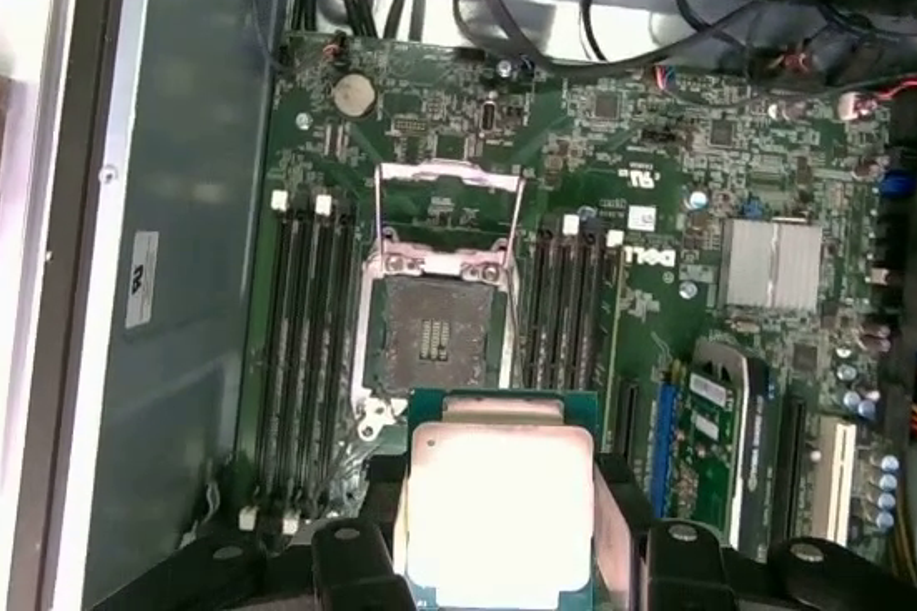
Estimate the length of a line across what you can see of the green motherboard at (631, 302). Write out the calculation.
Real size: about 29.9 cm
Edges: (253, 271), (862, 322)
Apparent size = sqrt((862 - 253)^2 + (322 - 271)^2) = 611 px
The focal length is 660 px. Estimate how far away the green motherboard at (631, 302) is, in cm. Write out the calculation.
Depth = focal length * real size / apparent size = 660 * 29.9 / 611 = 32.3 cm
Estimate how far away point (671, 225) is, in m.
0.323
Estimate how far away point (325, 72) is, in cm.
32.2
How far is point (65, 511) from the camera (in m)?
0.169
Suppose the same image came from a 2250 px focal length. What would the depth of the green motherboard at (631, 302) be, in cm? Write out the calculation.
Depth = focal length * real size / apparent size = 2250 * 29.9 / 611 = 110.1 cm
